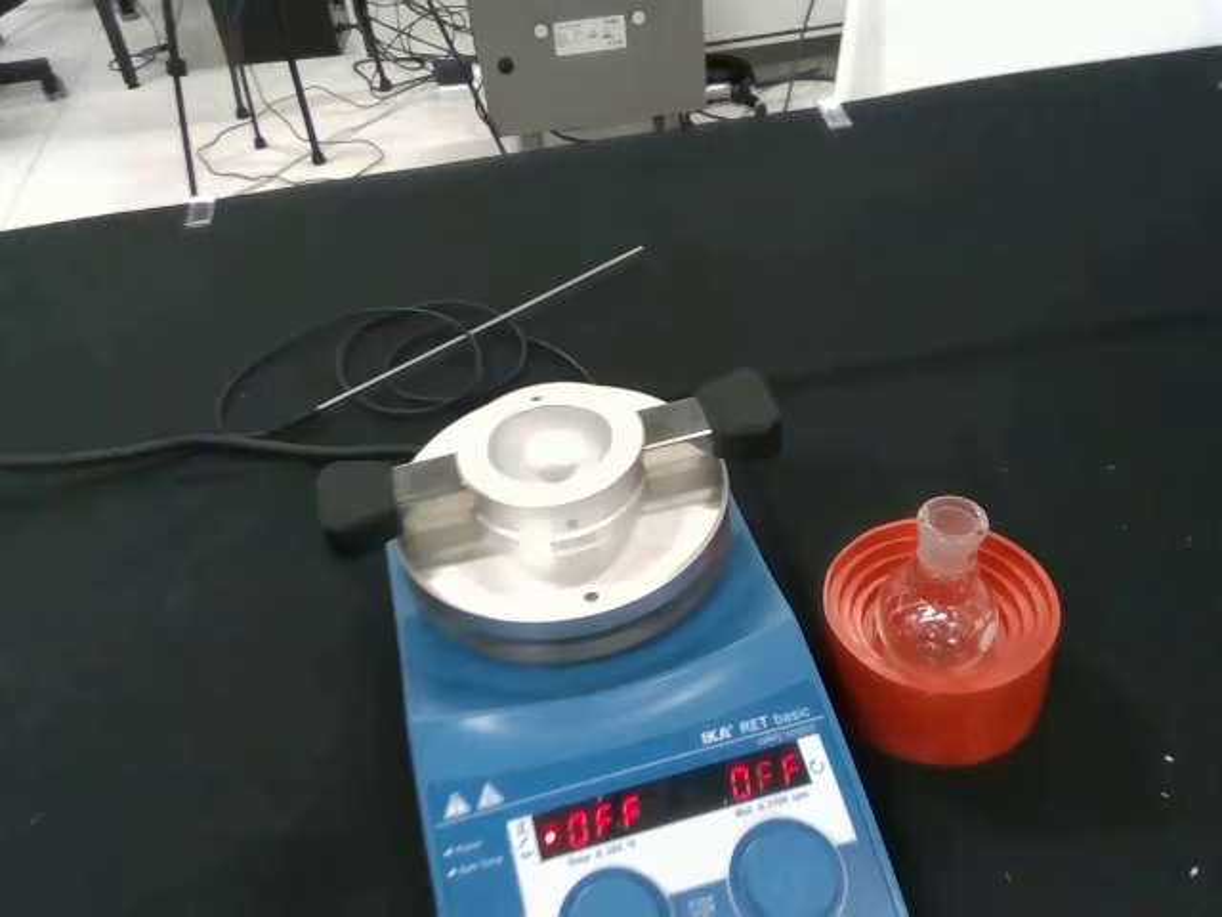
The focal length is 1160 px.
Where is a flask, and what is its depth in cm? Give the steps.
Pixel: (940, 602)
Edge pixels: (914, 670), (984, 515)
Span in the image = sqrt((984 - 914)^2 + (670 - 515)^2) = 170 px
Actual span: about 7.2 cm
Depth = focal length * actual span / span in the image = 1160 * 7.2 / 170 = 49.1 cm
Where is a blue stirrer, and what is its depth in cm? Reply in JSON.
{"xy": [611, 746], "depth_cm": 43.8}
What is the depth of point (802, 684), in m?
0.447
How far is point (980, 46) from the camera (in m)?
1.297
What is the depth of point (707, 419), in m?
0.481
